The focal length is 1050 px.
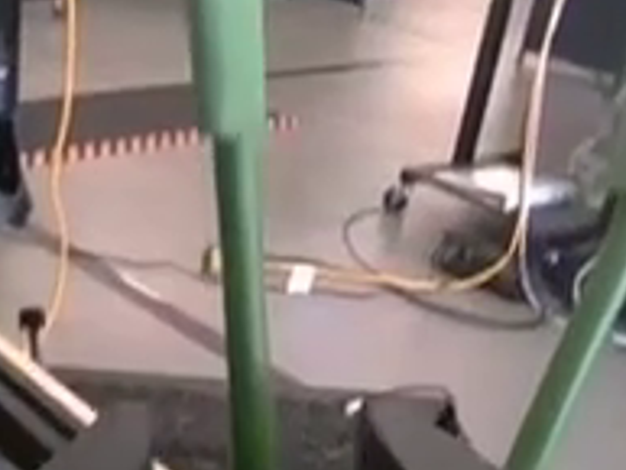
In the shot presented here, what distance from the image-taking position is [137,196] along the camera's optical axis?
9.882 feet

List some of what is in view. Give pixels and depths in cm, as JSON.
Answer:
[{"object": "green stem", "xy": [244, 270], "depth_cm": 10.6}]

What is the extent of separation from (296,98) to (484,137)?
3.106ft

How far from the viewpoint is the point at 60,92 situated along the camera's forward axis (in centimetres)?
350.2

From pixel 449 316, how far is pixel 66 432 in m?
2.368

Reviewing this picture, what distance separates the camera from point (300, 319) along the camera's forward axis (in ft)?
8.192

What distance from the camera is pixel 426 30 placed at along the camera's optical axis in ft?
17.564

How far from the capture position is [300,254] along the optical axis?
2.844 metres

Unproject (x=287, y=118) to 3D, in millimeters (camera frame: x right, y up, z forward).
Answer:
(-115, 442, 4050)

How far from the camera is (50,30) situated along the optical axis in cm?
397.2

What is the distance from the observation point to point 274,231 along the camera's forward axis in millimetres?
2949

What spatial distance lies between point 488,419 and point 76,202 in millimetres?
1295

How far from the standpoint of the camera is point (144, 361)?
213.3cm

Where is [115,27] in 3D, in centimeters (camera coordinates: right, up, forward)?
(-89.4, 92.5, 463.9)

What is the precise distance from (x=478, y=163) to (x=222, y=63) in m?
3.377
